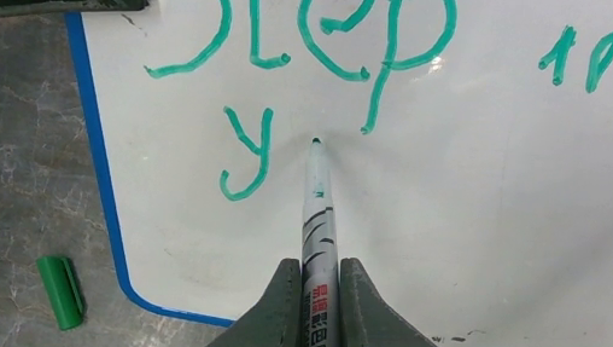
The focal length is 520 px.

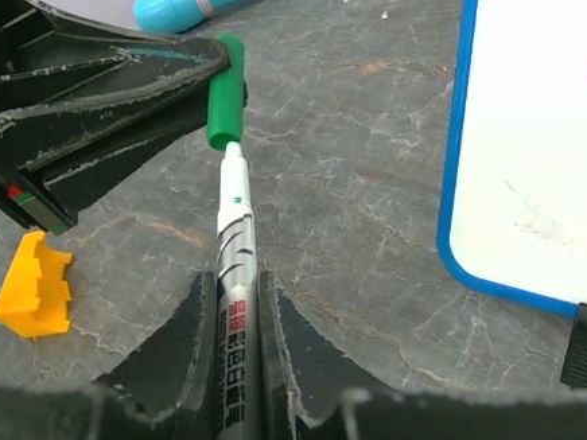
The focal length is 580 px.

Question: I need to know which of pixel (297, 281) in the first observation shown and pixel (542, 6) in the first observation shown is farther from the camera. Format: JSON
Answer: {"value": "pixel (542, 6) in the first observation shown"}

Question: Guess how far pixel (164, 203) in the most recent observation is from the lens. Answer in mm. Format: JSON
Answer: {"value_mm": 398}

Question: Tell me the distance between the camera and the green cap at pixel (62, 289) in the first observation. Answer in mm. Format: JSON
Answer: {"value_mm": 284}

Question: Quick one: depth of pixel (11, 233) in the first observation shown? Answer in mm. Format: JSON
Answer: {"value_mm": 301}

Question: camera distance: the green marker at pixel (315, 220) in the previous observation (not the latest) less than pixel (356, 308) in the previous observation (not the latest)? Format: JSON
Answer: {"value": false}

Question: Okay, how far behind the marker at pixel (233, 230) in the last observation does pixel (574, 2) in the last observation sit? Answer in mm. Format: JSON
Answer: {"value_mm": 61}

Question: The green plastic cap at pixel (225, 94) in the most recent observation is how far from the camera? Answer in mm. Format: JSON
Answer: {"value_mm": 186}

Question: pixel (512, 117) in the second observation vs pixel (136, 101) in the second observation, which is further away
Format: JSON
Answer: {"value": "pixel (512, 117) in the second observation"}

